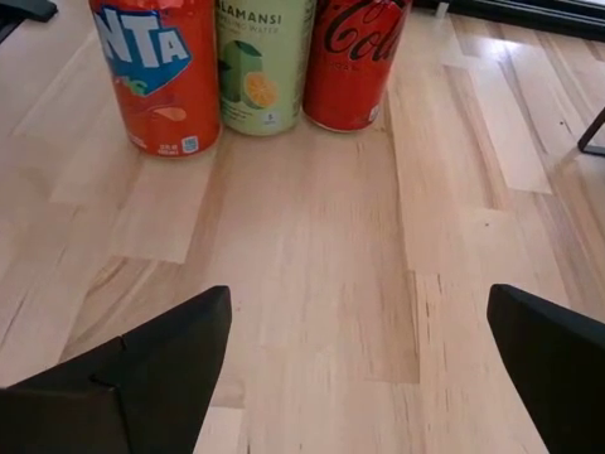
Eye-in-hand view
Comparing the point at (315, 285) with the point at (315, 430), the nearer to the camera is the point at (315, 430).
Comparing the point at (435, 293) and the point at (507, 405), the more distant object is the point at (435, 293).
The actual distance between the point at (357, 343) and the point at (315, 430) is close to 2.0 inches.
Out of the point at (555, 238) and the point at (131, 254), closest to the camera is the point at (131, 254).
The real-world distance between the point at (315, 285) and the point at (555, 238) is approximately 7.5 inches.
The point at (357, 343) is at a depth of 9.0 inches.
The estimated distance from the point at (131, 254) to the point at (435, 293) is 7.4 inches.
